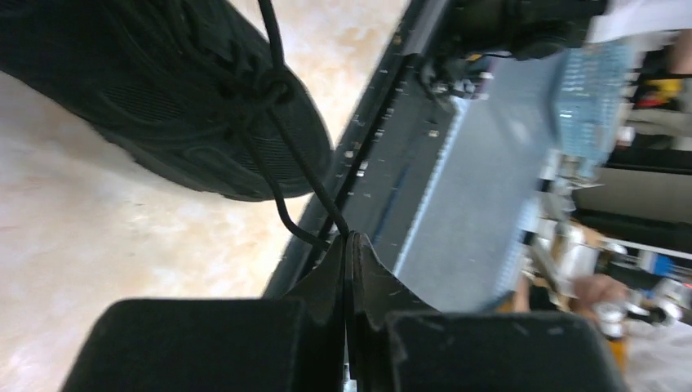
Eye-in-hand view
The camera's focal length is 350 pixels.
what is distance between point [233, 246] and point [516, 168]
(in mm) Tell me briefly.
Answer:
The real-world distance between point [233, 246] and point [516, 168] is approximately 558 millimetres.
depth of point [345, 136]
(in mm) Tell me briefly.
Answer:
The range from the camera to point [345, 136] is 339 millimetres.
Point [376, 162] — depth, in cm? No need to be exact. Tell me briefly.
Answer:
In camera coordinates, point [376, 162] has a depth of 36 centimetres.
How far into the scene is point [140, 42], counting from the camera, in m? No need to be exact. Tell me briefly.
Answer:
From where the picture was taken, point [140, 42] is about 0.12 metres away.
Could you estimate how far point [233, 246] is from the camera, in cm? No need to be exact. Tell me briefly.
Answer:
The camera sees point [233, 246] at a depth of 26 centimetres.
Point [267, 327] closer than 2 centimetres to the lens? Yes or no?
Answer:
No
